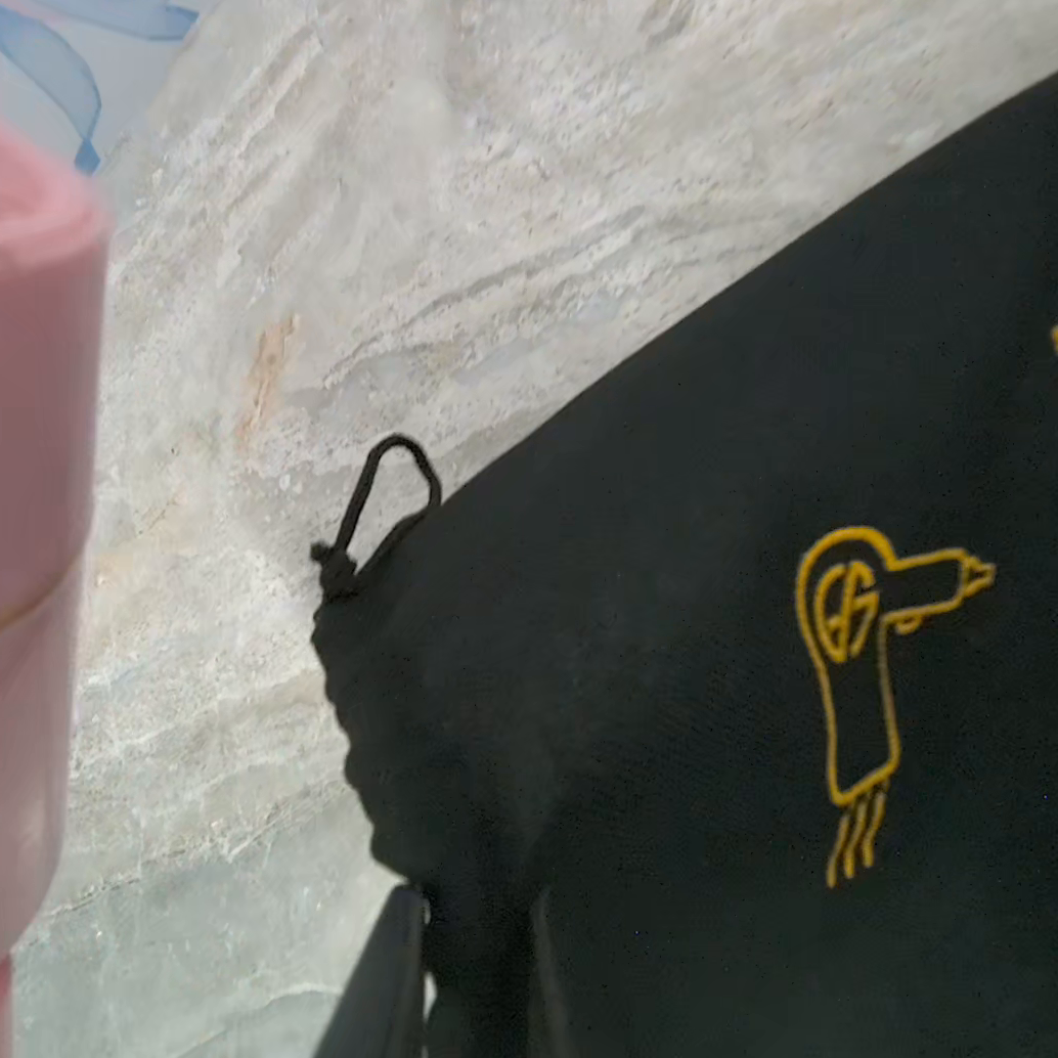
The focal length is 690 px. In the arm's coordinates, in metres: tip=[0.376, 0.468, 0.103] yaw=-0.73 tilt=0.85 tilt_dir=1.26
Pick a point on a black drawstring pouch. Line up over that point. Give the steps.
Black drawstring pouch: at (925, 715)
Where the gripper would land: (498, 917)
Error right in the picture ≈ 0.064 m
Error up in the picture ≈ 0.029 m
Picture right, in the arm's axes = (cos(yaw), sin(yaw)) = (cos(-0.73), sin(-0.73)) = (0.745, -0.667)
Picture up, in the arm's axes = (-sin(yaw), cos(yaw)) = (0.667, 0.745)
Move = error right · picture right + error up · picture up = 0.064 · (0.745, -0.667) + 0.029 · (0.667, 0.745) = (0.067, -0.021) m
Goal = tip + move = (0.376, 0.468) + (0.067, -0.021) = (0.443, 0.447) m
Length of the move = √(0.067² + (-0.021)²) = 0.070 m
Lined up before moving (within 0.02 m)? 0.070 ≥ 0.02, so no
